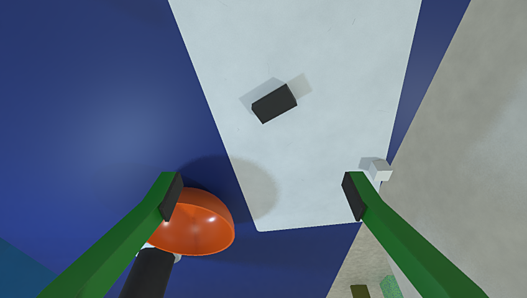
how far in front of the tool tip is the bowl seen at (x=196, y=225), along the approach
(Unit: millimeters) Answer: 119 mm
State the lateral offset of the bowl seen at (x=196, y=225) with respect to the gripper tips. (Unit: millimeters) Answer: Left by 114 mm
How far is pixel (x=15, y=29) displaced sideways from the gripper fingers in millimeters? Answer: Left by 220 mm
how far to the block seen at (x=274, y=103) from the fingertips
(Unit: millimeters) Answer: 107 mm
How much approach distance remains between the fingertips and the block seen at (x=380, y=171) in millimeters? Answer: 104 mm
